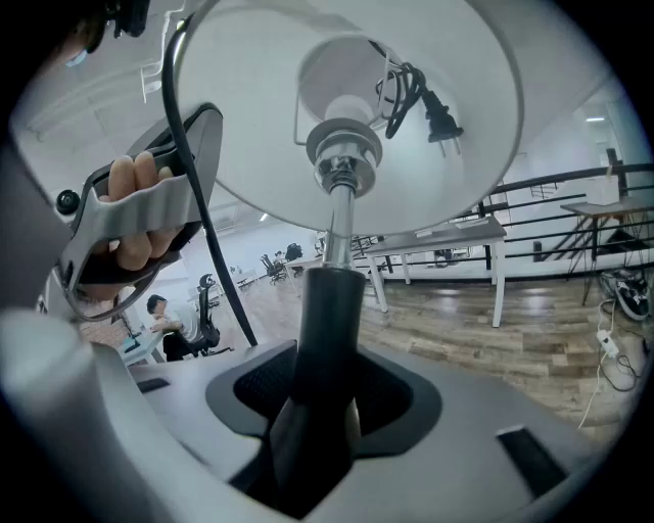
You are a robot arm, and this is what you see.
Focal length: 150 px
Find a metal socket and give the pixel.
Answer: (343, 163)
Camera-to-spot at (332, 332) range?
Answer: about 7.9 cm
